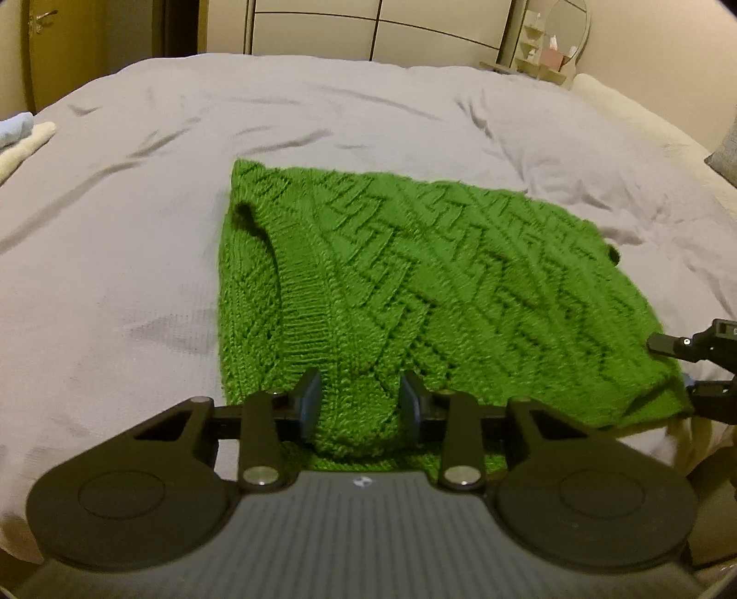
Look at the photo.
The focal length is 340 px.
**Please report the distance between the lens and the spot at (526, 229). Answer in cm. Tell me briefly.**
That's 27.9 centimeters.

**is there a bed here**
yep

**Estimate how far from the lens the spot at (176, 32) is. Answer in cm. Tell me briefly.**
Its depth is about 220.8 centimeters.

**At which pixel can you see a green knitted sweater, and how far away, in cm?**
(414, 276), 20.8 centimeters

